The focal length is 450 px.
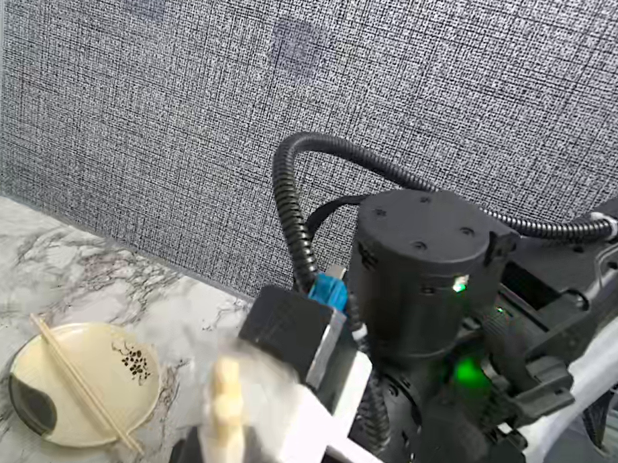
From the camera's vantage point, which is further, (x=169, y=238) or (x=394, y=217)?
(x=169, y=238)

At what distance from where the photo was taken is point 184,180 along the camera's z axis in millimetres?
680

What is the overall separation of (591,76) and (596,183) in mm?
120

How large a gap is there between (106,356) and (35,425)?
0.108m

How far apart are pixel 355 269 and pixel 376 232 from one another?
0.019 metres

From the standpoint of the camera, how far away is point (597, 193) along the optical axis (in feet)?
2.043

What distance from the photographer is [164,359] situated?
1.673 ft

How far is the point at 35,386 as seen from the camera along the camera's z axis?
406mm

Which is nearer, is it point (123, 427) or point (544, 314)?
point (544, 314)

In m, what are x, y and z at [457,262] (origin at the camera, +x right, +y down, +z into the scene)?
(0.057, 0.011, 0.202)

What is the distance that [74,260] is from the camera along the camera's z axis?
58.3 centimetres

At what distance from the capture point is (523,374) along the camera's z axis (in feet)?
0.888

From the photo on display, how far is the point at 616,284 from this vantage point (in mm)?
305

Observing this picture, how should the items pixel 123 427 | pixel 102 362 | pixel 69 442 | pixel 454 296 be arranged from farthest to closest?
pixel 102 362 → pixel 123 427 → pixel 69 442 → pixel 454 296

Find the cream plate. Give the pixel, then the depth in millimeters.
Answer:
(72, 427), 396 millimeters

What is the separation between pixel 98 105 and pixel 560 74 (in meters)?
0.615

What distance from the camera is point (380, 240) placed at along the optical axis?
0.663 feet

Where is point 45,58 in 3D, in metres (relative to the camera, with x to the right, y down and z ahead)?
(-0.419, -0.259, 0.633)
